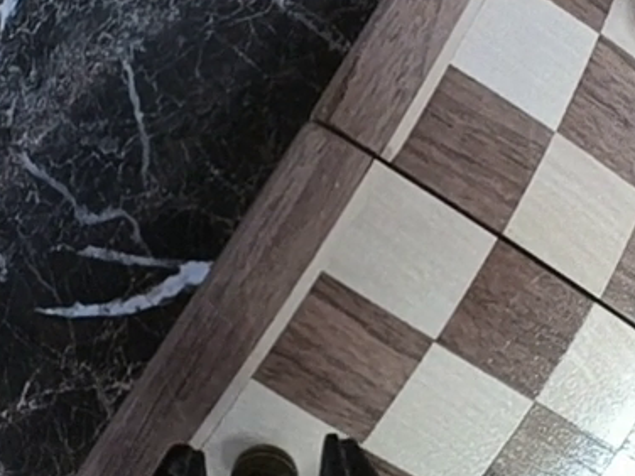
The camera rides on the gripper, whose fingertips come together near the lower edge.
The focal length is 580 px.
Is the gripper lined up with the board located at (519, 274) to within 5 cm?

No

In gripper-forward terms, how far away is the board located at (519, 274) from the tips, in cm? No need to be exact.

~4 cm

